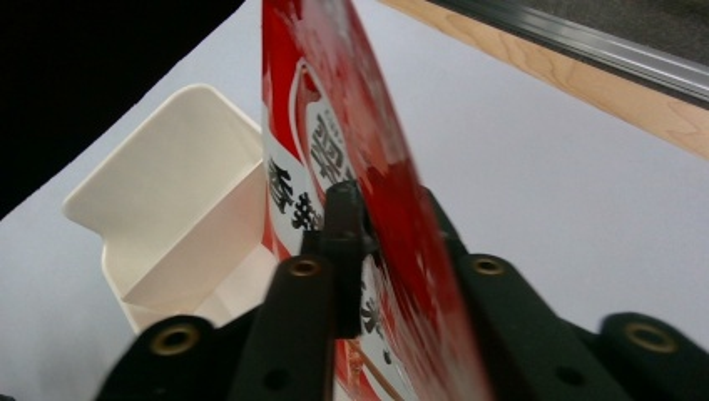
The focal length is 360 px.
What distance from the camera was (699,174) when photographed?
0.700 feet

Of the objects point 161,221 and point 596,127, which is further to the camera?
point 161,221

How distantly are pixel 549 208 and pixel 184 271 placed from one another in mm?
241

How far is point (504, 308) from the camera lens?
0.06m

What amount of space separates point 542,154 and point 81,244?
399 mm

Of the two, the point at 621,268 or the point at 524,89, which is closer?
the point at 621,268

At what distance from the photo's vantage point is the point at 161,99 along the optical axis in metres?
0.39

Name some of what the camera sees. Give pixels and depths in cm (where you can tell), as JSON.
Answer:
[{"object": "bag", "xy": [360, 126]}, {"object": "tray", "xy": [169, 186], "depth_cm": 26.3}]

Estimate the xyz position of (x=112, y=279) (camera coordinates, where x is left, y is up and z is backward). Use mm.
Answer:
(160, -53, -240)

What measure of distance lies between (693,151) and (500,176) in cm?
12.3

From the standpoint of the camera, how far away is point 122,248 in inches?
10.19

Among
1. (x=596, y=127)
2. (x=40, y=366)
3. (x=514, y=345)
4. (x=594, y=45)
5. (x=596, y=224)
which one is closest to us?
(x=514, y=345)

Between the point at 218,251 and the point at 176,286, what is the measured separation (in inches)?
1.37

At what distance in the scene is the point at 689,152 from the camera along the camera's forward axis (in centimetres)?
22.0

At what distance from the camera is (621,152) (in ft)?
0.76

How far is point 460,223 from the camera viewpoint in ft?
0.80

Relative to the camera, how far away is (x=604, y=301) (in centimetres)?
20.1

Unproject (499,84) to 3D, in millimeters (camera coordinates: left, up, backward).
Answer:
(-111, 89, -277)
